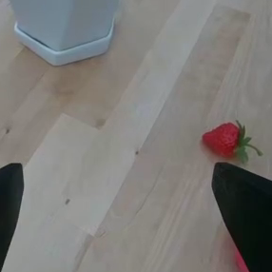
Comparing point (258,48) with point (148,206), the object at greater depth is point (258,48).
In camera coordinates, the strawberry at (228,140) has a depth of 312 millimeters.
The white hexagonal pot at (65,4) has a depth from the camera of 283 millimeters.
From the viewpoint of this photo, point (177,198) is 303 millimeters away.
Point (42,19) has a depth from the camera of 310 millimeters.
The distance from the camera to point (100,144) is 321 millimeters.
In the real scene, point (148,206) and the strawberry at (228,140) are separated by 100 millimeters, point to point.
